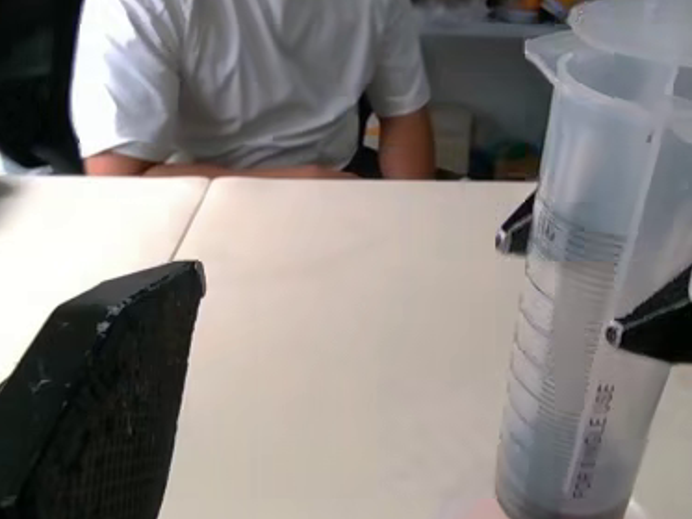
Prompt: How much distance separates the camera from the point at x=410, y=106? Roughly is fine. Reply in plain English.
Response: About 117 centimeters.

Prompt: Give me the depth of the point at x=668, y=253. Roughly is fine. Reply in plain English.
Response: Somewhere near 15 centimeters.

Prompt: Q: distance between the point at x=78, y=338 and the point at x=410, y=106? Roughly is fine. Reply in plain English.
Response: Approximately 114 centimeters.

